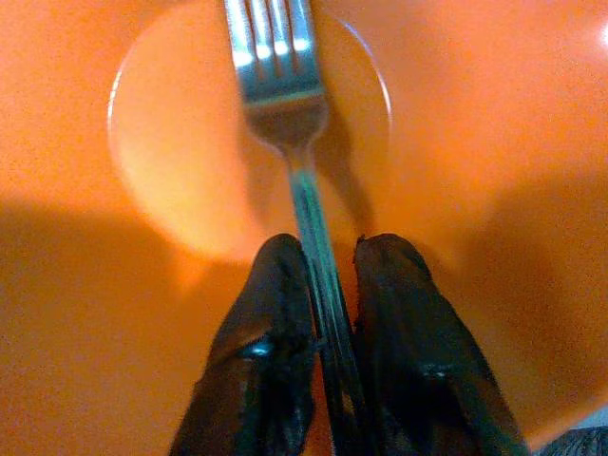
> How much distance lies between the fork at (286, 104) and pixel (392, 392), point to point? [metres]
0.076 m
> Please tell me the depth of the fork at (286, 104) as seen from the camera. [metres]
0.105 m
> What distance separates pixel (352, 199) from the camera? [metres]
0.115 m
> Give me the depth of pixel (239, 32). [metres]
0.106 m
